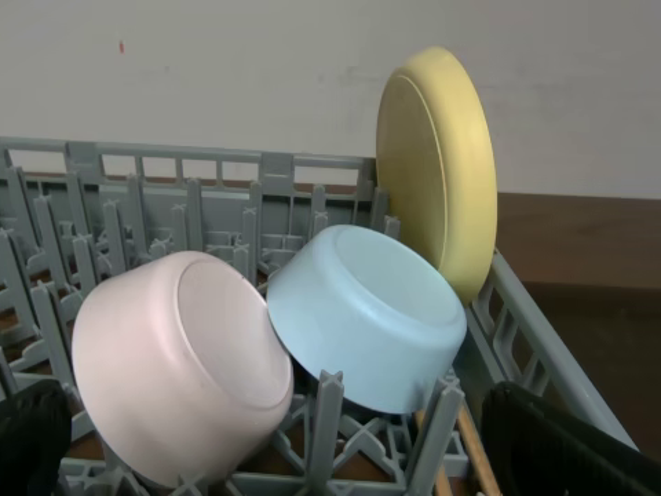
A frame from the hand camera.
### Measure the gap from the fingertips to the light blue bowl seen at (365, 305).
Around 0.13 metres to the light blue bowl seen at (365, 305).

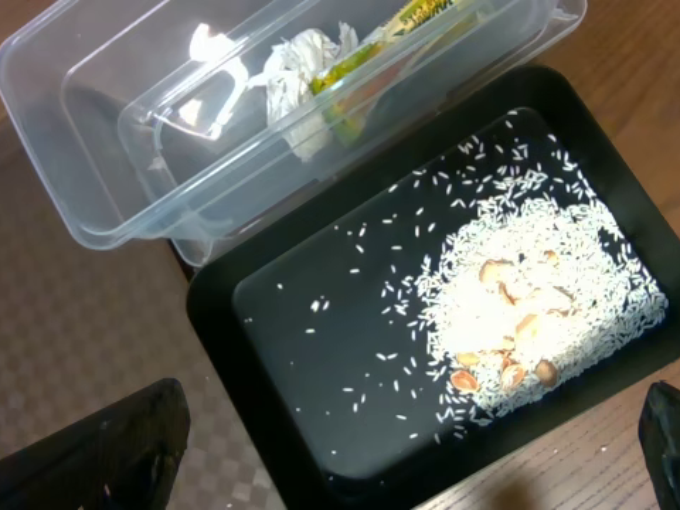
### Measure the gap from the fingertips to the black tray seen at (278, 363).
Around 0.24 metres to the black tray seen at (278, 363).

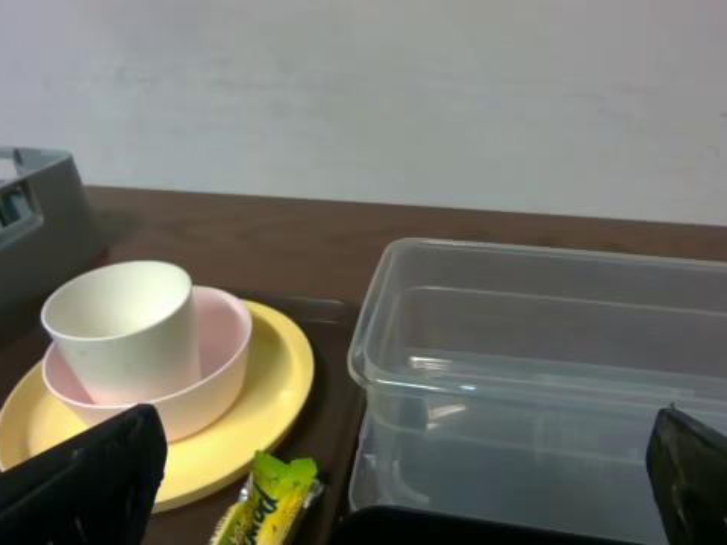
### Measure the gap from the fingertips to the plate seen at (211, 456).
Around 0.23 metres to the plate seen at (211, 456).

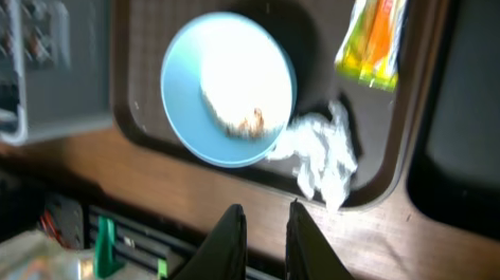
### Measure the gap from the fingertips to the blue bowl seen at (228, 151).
Around 0.20 metres to the blue bowl seen at (228, 151).

